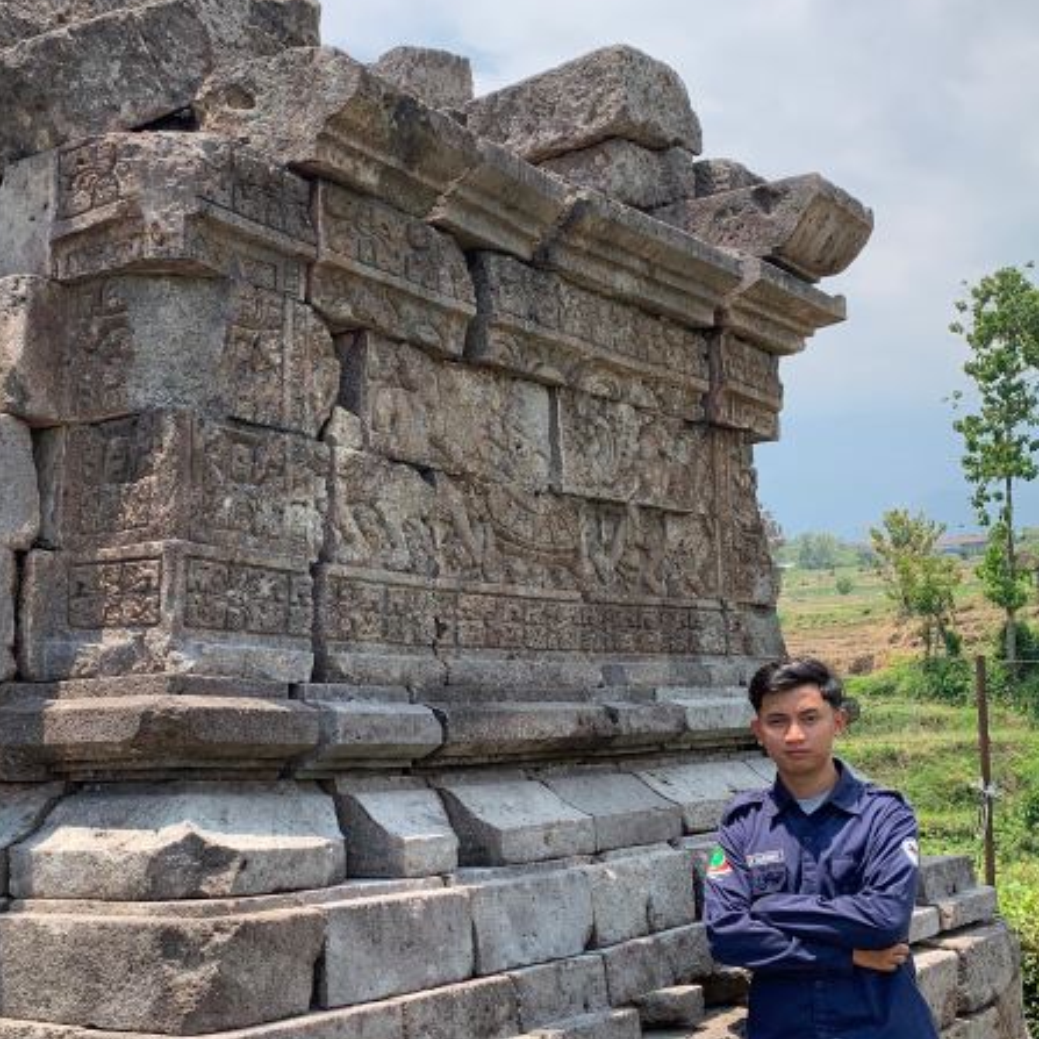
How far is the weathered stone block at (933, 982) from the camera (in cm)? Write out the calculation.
Endpoints: (932, 948), (947, 1025)
Physical size ~ 29.4 cm
Size in pixels = sqrt((947 - 932)**2 + (1025 - 948)**2) = 78 px
Focal length ~ 1560 px
Depth = focal length * physical size / size in pixels = 1560 * 29.4 / 78 = 588.0 cm
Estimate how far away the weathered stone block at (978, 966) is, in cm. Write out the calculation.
Endpoints: (999, 920), (1019, 1004)
Physical size ~ 35.0 cm
Size in pixels = sqrt((1019 - 999)**2 + (1004 - 920)**2) = 86 px
Depth = focal length * physical size / size in pixels = 1560 * 35.0 / 86 = 634.9 cm
